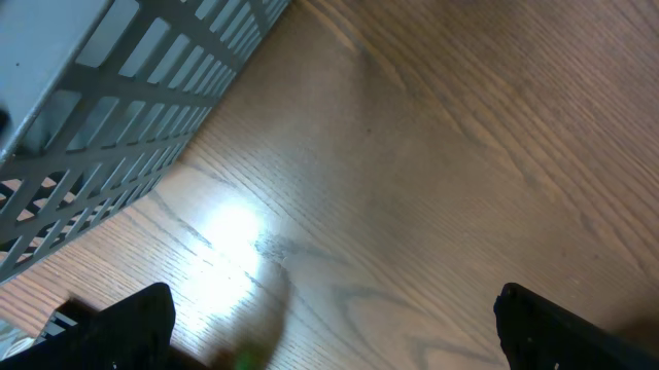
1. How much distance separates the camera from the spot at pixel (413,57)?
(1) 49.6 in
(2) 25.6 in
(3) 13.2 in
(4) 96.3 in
3
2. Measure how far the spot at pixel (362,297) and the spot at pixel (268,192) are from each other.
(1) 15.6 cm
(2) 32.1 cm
1
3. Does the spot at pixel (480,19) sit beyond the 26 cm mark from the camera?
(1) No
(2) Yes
2
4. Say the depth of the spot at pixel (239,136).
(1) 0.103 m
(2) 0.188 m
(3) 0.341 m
3
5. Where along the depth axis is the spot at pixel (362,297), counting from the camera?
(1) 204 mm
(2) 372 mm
2
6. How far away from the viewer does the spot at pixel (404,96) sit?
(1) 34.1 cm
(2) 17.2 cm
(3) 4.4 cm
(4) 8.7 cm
1
